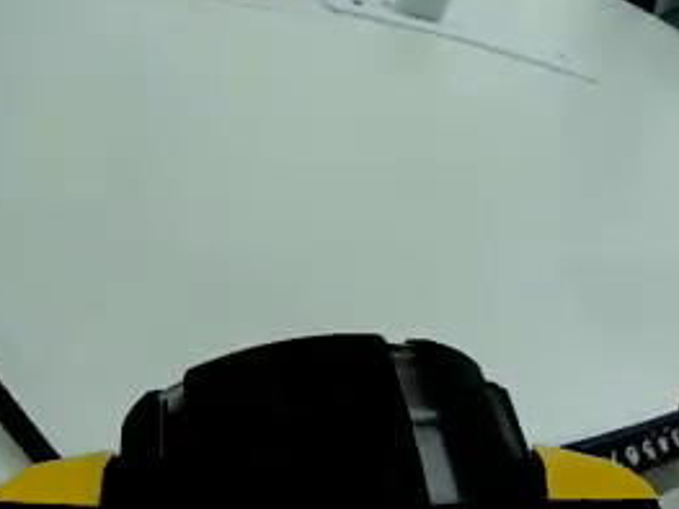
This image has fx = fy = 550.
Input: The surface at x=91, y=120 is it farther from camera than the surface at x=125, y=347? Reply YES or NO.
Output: YES.
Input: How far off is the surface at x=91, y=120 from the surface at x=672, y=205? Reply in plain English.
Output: Around 0.409 m, point to point.
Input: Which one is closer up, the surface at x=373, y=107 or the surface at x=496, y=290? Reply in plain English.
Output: It looks like the surface at x=496, y=290 is nearer.
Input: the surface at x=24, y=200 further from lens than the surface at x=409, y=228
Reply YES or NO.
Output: NO.
